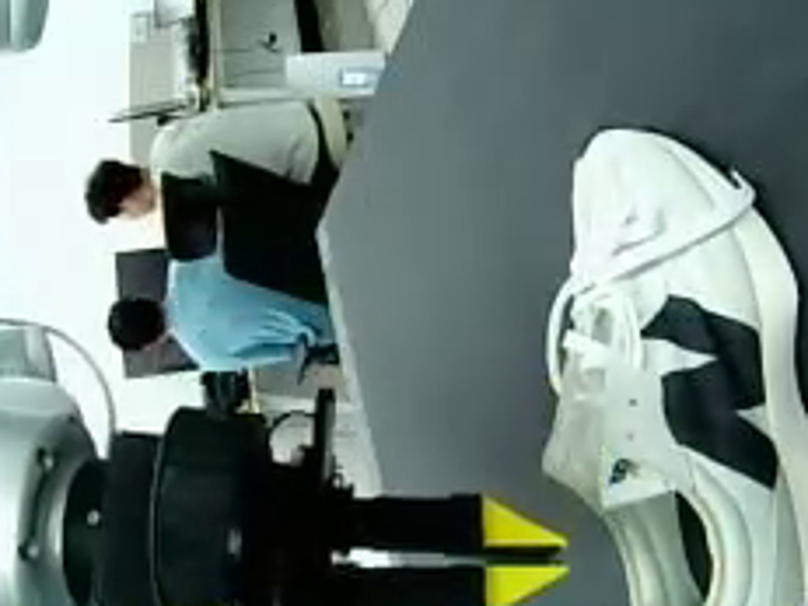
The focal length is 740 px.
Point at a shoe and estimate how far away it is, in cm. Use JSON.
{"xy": [690, 443], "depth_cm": 32.0}
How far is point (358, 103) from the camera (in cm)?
314.3
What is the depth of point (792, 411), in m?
0.342
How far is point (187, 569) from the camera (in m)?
0.217
